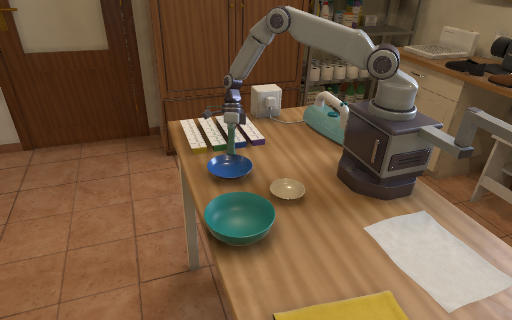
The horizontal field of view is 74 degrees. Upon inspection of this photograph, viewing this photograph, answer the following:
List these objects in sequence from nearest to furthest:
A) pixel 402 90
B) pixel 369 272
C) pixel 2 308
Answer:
pixel 369 272 → pixel 402 90 → pixel 2 308

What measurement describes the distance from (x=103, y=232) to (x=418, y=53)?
2446 mm

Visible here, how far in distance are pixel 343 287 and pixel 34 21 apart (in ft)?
8.657

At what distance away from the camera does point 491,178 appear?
2236mm

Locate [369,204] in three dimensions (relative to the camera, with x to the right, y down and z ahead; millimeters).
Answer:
(313, 123, 934)

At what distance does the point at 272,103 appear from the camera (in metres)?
1.368

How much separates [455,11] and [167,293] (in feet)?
9.587

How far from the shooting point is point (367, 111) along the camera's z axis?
946 millimetres

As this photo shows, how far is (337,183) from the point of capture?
1018 millimetres

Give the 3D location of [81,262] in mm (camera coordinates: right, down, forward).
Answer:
(-896, 526, 1743)

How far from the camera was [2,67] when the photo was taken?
237.0 centimetres

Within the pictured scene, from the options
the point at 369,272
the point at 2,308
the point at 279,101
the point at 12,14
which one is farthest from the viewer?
the point at 12,14

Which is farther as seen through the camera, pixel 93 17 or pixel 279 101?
pixel 93 17

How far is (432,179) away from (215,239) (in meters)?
2.236

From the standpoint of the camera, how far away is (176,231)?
1.962 metres

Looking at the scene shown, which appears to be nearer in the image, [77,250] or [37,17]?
[77,250]

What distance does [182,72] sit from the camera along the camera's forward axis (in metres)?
2.352

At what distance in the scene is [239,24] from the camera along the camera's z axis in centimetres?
233.0

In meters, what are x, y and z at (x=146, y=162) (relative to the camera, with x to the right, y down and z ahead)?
(-0.840, 0.019, 2.604)

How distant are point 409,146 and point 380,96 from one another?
15.2 centimetres

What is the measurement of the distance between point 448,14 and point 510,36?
0.566 m

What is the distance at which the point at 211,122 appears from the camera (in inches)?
51.44
